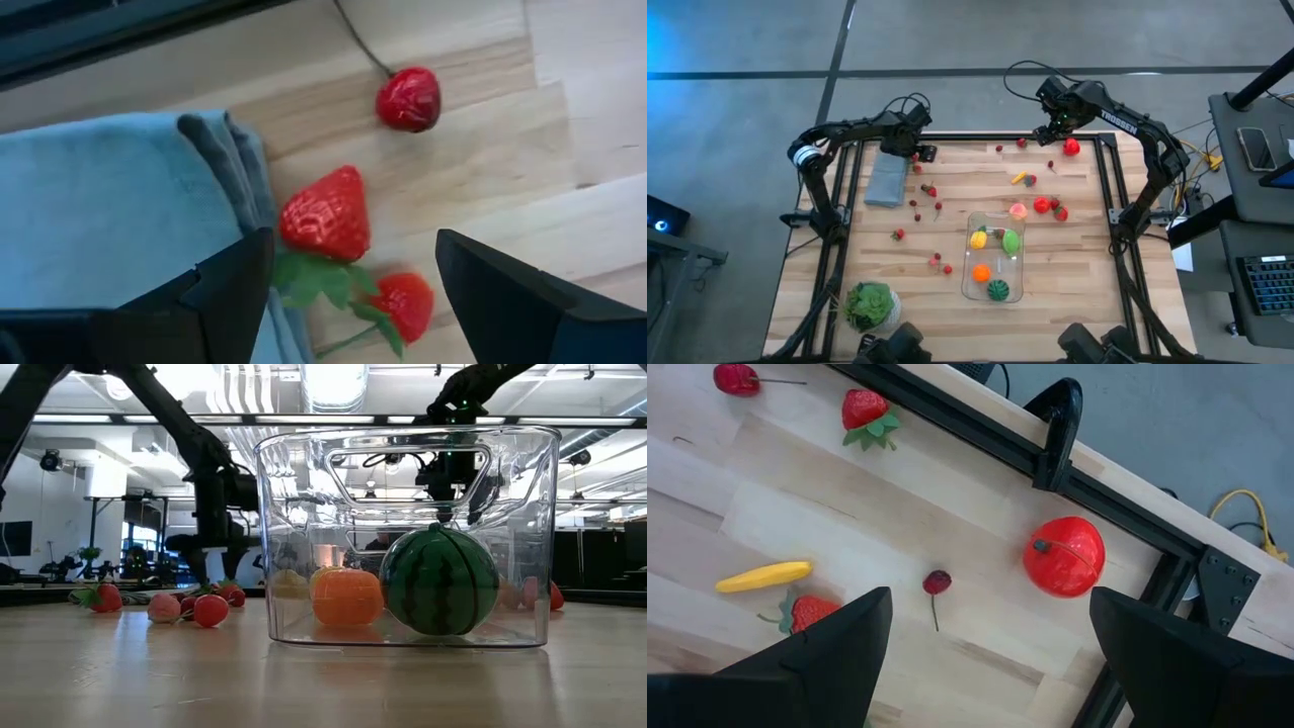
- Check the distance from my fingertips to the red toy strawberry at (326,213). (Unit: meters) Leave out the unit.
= 0.014
